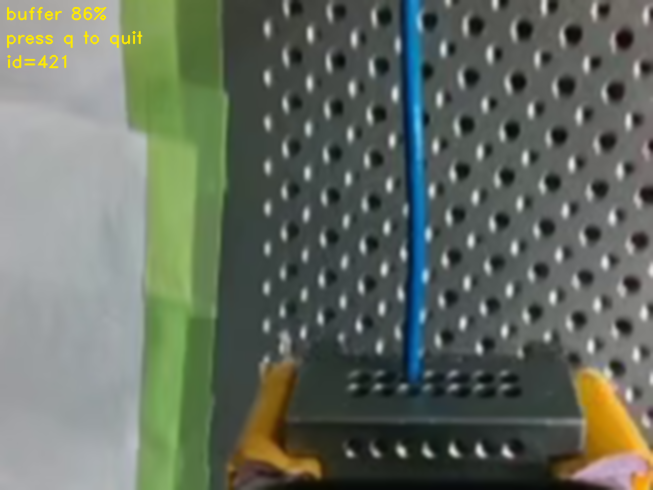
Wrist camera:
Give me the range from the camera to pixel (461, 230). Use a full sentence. Relative to the camera, pixel (461, 230) sits at a depth of 367mm.
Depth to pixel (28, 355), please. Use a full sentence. Along the camera's viewing axis, pixel (28, 355) is 490mm out.
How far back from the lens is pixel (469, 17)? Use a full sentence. The range from the camera to pixel (469, 17) is 338mm.
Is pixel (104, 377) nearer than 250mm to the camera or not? no
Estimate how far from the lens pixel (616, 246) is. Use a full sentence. The estimated depth of pixel (616, 246) from the camera is 344mm.
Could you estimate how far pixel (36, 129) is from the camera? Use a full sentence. In camera coordinates, pixel (36, 129) has a depth of 434mm.
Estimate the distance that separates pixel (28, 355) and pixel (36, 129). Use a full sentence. The Euclidean distance from pixel (28, 355) to pixel (36, 129) measures 135mm.
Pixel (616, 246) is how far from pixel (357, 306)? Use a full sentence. The distance separating pixel (357, 306) and pixel (616, 246) is roughly 125mm.
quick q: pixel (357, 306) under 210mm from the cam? no
